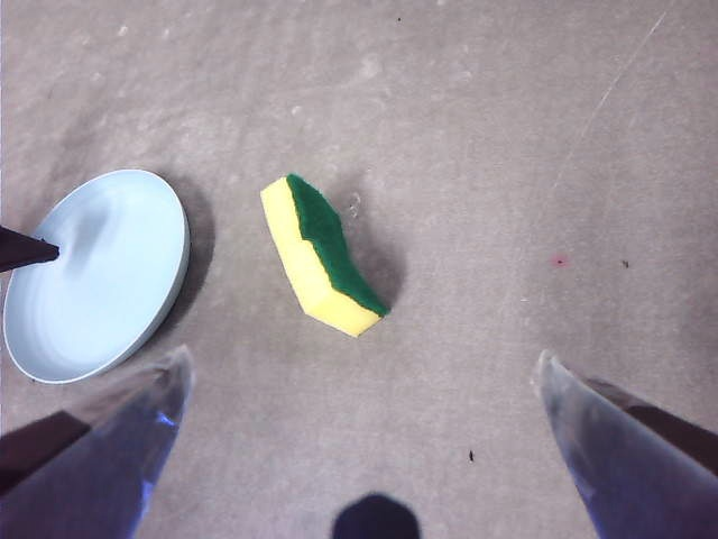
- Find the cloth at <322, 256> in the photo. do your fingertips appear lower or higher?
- Lower.
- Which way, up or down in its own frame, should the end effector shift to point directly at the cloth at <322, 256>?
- Down.
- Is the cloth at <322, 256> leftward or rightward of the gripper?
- Left.
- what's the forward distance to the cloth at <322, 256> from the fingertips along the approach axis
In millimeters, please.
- 179 mm.
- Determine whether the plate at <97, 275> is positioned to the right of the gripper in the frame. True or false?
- False.
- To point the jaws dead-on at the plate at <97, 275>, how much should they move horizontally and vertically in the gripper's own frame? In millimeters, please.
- Left by 245 mm and down by 101 mm.
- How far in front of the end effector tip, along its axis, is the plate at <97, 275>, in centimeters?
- 31.3 cm.
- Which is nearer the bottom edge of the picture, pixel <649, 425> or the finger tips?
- Pixel <649, 425>.
